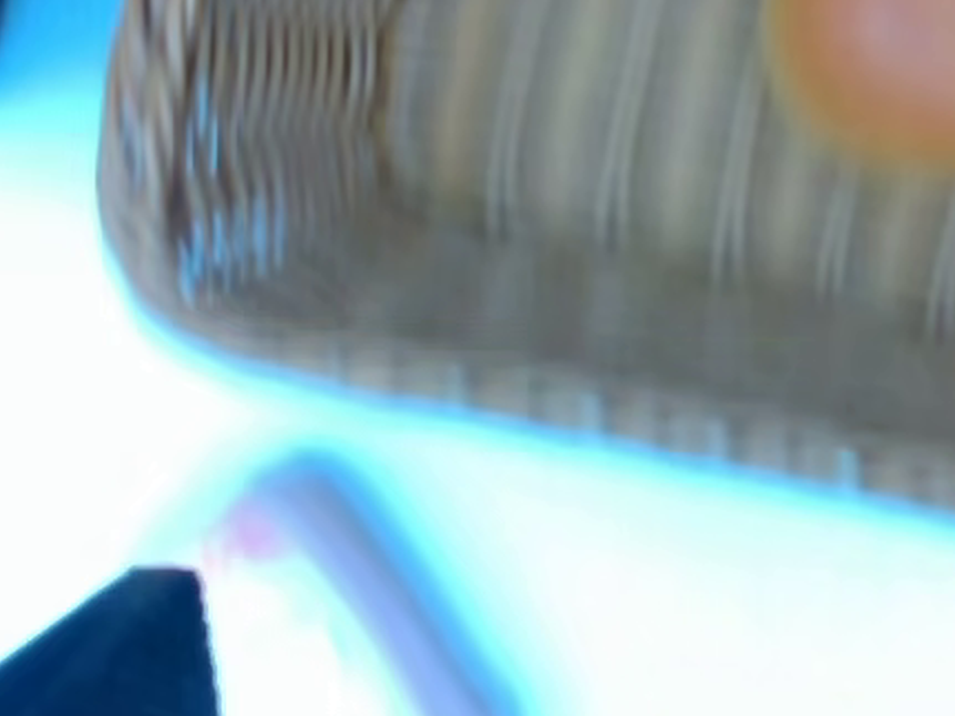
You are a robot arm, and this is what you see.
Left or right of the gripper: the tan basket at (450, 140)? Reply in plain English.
Aligning the TCP with the tan basket at (450, 140) requires a shift to the left.
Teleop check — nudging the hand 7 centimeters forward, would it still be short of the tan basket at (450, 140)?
Yes.
